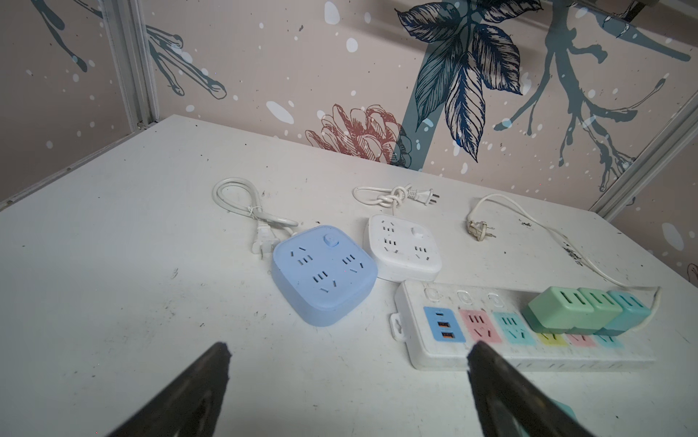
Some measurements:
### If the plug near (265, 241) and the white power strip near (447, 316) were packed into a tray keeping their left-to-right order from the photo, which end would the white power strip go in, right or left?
right

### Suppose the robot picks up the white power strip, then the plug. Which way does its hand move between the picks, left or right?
left

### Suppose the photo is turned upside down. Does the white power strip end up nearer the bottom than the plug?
no

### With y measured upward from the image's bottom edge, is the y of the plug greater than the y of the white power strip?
yes

